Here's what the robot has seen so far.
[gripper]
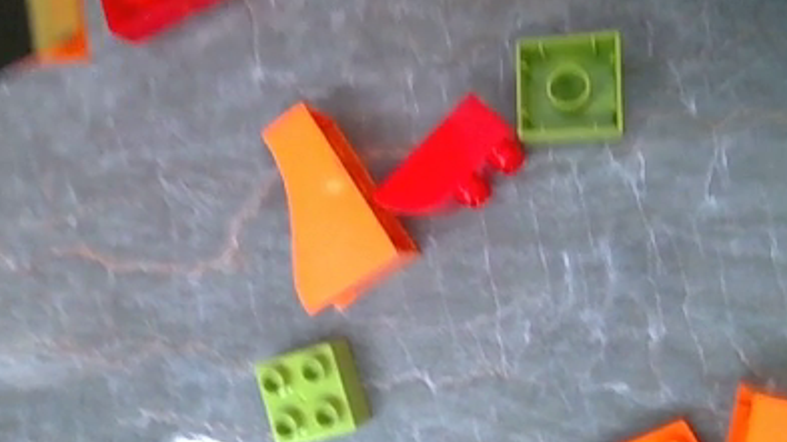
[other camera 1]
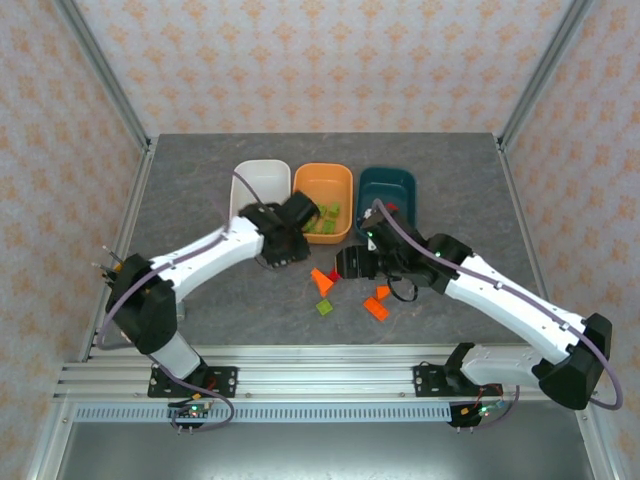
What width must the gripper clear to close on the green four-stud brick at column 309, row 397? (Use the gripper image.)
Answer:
36 mm
